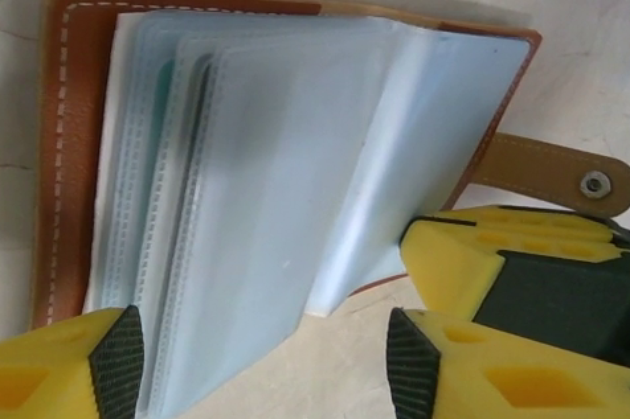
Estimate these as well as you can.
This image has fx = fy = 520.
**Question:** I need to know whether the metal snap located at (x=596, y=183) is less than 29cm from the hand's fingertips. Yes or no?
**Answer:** yes

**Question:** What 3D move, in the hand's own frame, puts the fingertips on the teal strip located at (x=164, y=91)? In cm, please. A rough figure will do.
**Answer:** left by 2cm; up by 4cm; forward by 2cm

